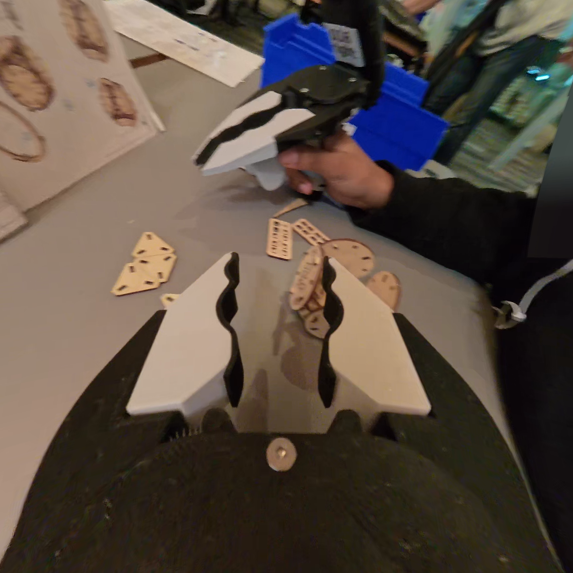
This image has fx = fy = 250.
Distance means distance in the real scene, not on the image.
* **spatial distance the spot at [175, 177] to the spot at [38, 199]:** 11 centimetres
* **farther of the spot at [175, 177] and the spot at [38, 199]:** The spot at [175, 177]
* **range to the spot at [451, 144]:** 164 centimetres
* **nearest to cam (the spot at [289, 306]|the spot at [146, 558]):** The spot at [146, 558]
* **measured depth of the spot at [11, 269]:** 17 centimetres
